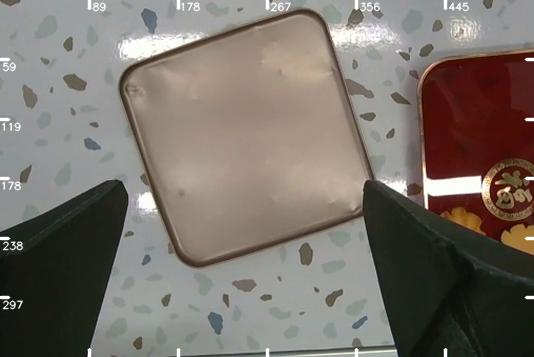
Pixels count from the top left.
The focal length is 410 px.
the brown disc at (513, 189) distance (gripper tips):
310 millimetres.
